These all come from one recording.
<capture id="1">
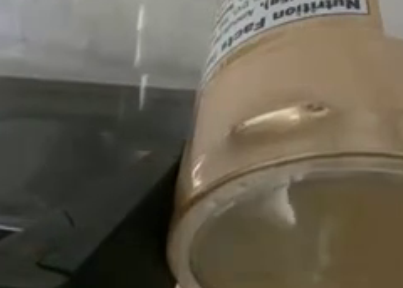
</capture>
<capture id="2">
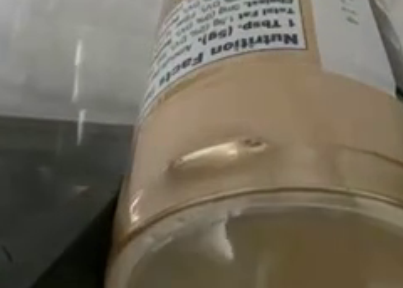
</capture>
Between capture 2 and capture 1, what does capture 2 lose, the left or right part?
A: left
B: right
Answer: A
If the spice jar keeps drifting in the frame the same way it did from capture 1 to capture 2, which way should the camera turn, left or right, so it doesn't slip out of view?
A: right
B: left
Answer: B
